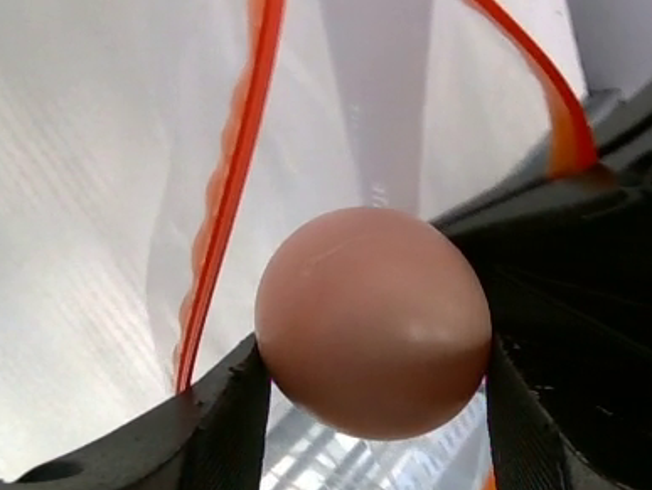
As for the spot at (53, 59) and the spot at (568, 297), the farther away is the spot at (53, 59).
Seen from the camera, the spot at (312, 354) lies at a depth of 12.1 centimeters.
Seen from the camera, the spot at (454, 357) lies at a depth of 12.4 centimeters.
The distance from the camera to the spot at (142, 187) is 33.8 centimeters.
From the viewpoint of this photo, the spot at (128, 117) is 33.2 centimeters away.
Seen from the camera, the spot at (326, 241) lies at a depth of 12.7 centimeters.
